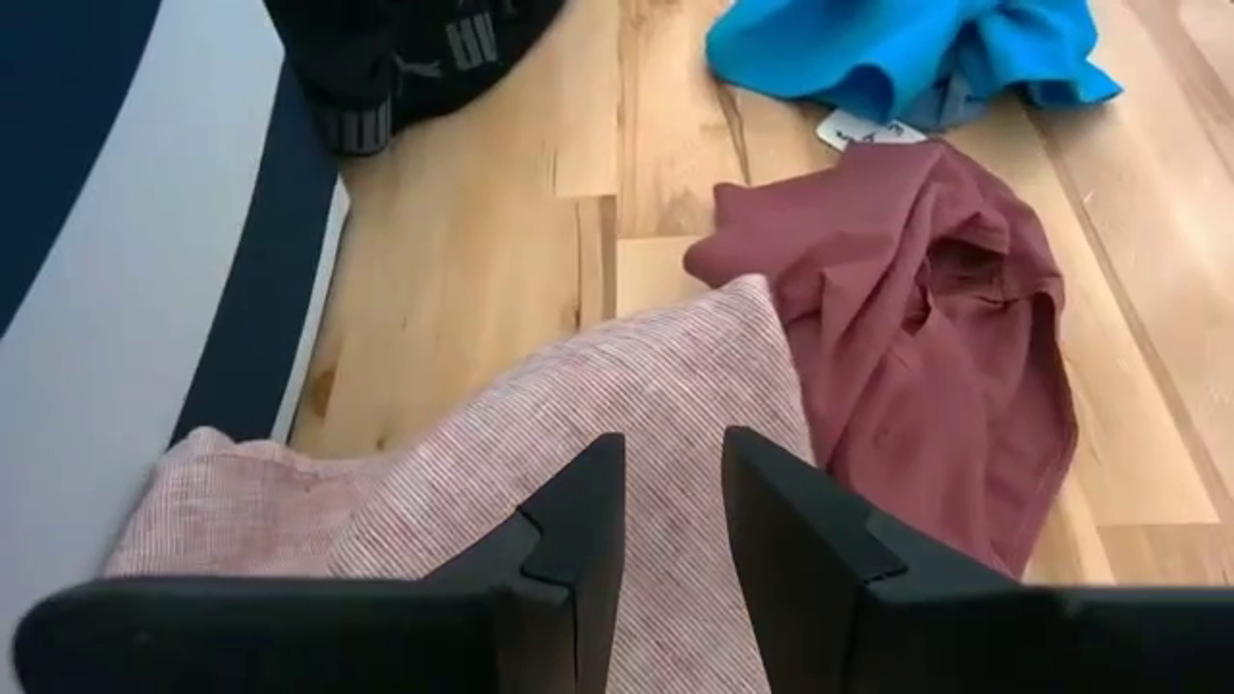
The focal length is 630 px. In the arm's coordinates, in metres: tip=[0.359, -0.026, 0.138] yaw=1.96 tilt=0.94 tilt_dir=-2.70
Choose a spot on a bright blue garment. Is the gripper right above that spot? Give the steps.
Bright blue garment: pixel (893, 58)
Where the gripper would land: (679, 557)
Offset right in the image: about 0.114 m
Offset up in the image: about 0.232 m
Image right, in the arm's axes = (cos(yaw), sin(yaw)) = (cos(1.96), sin(1.96)) = (-0.379, 0.925)
Image up, in the arm's axes = (-sin(yaw), cos(yaw)) = (-0.925, -0.379)
Move = offset right * image right + offset up * image up = 0.114 * (-0.379, 0.925) + 0.232 * (-0.925, -0.379) = (-0.258, 0.018) m
New position = tip + move = (0.359, -0.026) + (-0.258, 0.018) = (0.101, -0.008) m
Distance to move = sqrt((-0.258)^2 + 0.018^2) = 0.259 m
Lined up (within 0.02 m)? 0.259 >= 0.02, so no
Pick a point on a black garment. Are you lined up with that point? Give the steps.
Black garment: pixel (396, 58)
Where the gripper would land: (679, 557)
Offset right in the image: about -0.137 m
Offset up in the image: about 0.270 m
Image right, in the arm's axes = (cos(yaw), sin(yaw)) = (cos(1.96), sin(1.96)) = (-0.379, 0.925)
Image up, in the arm's axes = (-sin(yaw), cos(yaw)) = (-0.925, -0.379)
Move = offset right * image right + offset up * image up = -0.137 * (-0.379, 0.925) + 0.270 * (-0.925, -0.379) = (-0.198, -0.229) m
New position = tip + move = (0.359, -0.026) + (-0.198, -0.229) = (0.161, -0.255) m
Distance to move = sqrt((-0.198)^2 + (-0.229)^2) = 0.303 m
Lined up (within 0.02 m)? 0.303 >= 0.02, so no
